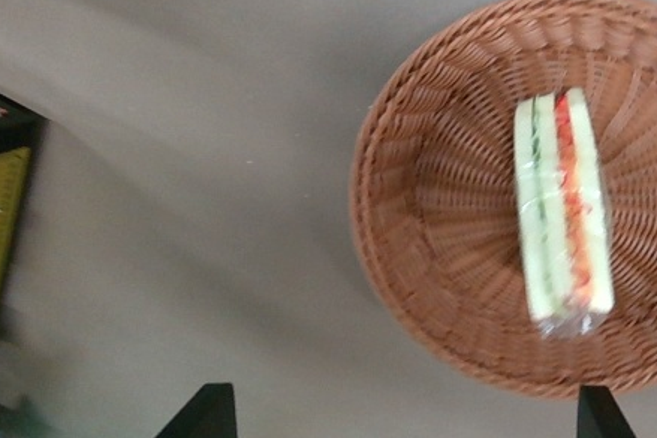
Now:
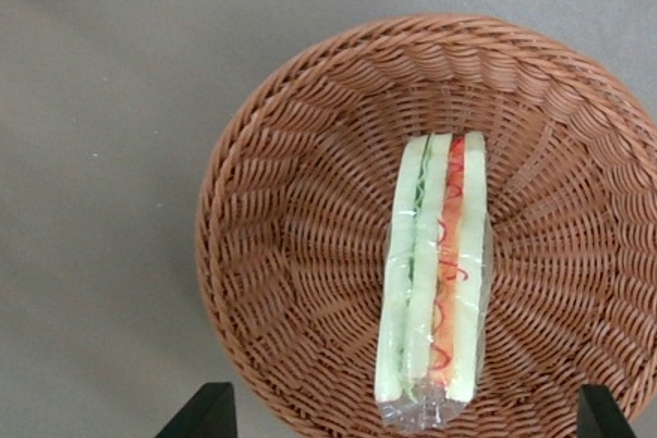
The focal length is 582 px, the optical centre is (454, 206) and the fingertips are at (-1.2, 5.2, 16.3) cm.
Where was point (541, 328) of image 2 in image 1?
[651, 252]
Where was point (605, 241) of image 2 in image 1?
out of view
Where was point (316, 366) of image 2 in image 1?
[458, 313]
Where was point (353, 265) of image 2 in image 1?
[479, 221]
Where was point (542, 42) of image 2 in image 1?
[625, 1]
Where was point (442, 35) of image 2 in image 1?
[539, 10]
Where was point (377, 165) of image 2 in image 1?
[491, 131]
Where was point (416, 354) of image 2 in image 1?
[560, 278]
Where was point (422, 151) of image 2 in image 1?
[531, 112]
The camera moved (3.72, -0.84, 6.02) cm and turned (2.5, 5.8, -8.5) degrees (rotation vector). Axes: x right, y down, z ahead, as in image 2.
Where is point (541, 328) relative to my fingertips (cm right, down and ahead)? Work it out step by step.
Match in image 1: (651, 252)
Lens distortion: small
With the camera's turn undone = (651, 252) rotated by (-2.5, -5.8, 8.5) degrees = (578, 300)
Parallax in x = 578 - 541 = 37 px
Pixels from centre = 578 - 454 = 124 px
Depth = (focal length * move right - pixels from centre * move ahead) / parallax = (582 * 3.72 - 124 * 6.02) / 37 = (2165.04 - 746.48) / 37 = 1418.56 / 37 = 38.3 cm
Right of the camera = (x - centre x) * depth / focal length = (541 - 454) * 38.3 / 582 = 5.7 cm
Down from the camera = (y - centre y) * depth / focal length = (328 - 206) * 38.3 / 582 = 8.0 cm
From the fingertips = (right, down, depth) - fingertips = (5.7, 8.0, 38.3) - (-1.2, 5.2, 16.3) = (6.9, 2.8, 22.0) cm
Between the fingers? no
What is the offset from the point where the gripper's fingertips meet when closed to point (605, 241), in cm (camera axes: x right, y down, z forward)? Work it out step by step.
Match in image 1: out of view, so can't triangulate
Estimated depth ~ 36.8 cm
Right of the camera = (x - centre x) * depth / focal length = (605 - 454) * 36.8 / 582 = 9.5 cm
Down from the camera = (y - centre y) * depth / focal length = (241 - 206) * 36.8 / 582 = 2.2 cm
From the fingertips = (right, down, depth) - fingertips = (9.5, 2.2, 36.8) - (-1.2, 5.2, 16.3) = (10.7, -3.0, 20.5) cm
Between the fingers? no
